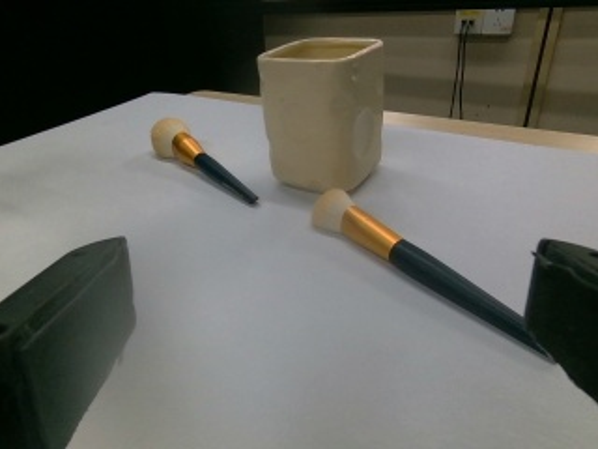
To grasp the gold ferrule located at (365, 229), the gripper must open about 2 cm.
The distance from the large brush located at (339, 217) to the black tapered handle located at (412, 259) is 6 cm.
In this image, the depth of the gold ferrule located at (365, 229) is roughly 27 cm.
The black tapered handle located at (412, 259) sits 24 cm from the camera.
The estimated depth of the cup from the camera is 28 cm.
